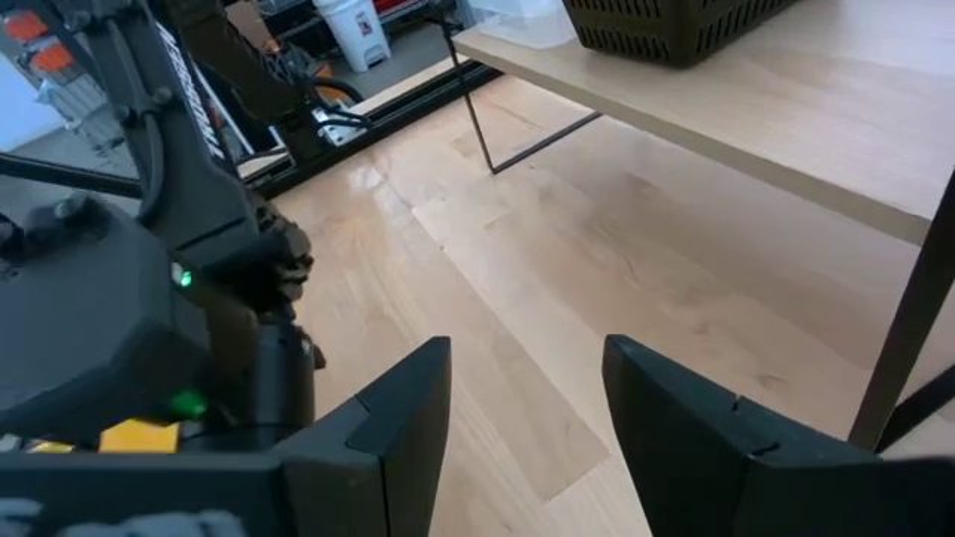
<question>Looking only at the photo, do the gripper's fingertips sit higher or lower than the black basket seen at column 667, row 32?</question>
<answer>Lower</answer>
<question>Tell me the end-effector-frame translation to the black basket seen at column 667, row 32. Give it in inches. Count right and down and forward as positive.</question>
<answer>(3.4, -3.3, 7.1)</answer>
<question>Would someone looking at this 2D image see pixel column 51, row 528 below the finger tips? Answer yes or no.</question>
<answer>Yes</answer>
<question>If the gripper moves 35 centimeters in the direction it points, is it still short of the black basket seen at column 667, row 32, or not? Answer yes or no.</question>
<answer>No</answer>
